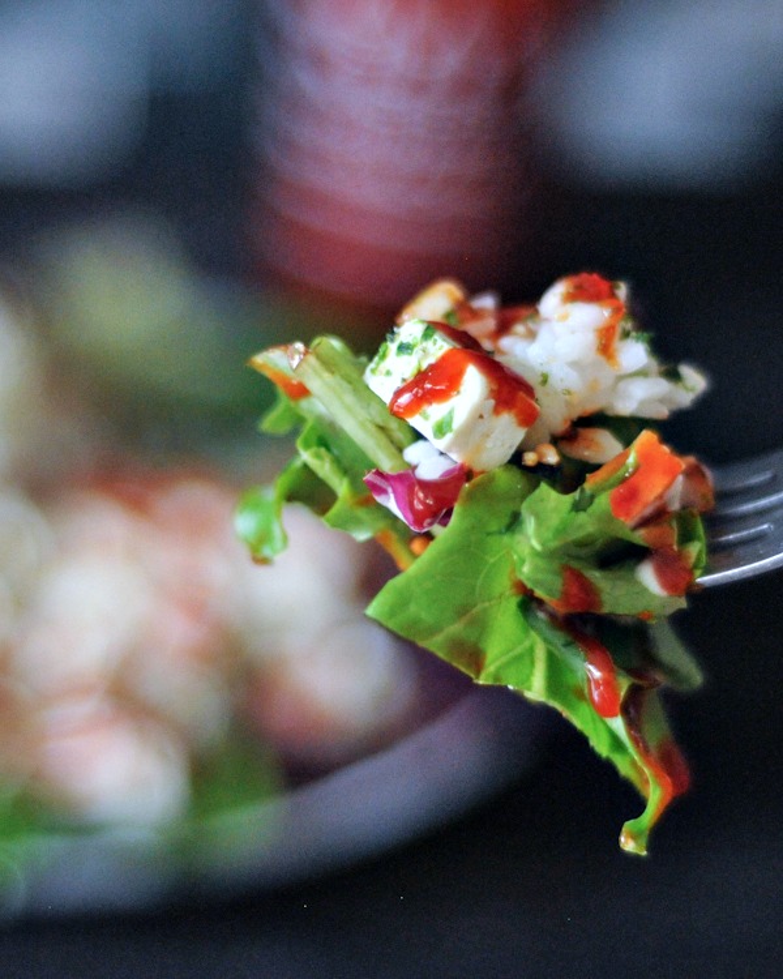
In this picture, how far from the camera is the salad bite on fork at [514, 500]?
182 mm
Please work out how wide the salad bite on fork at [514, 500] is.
60 mm
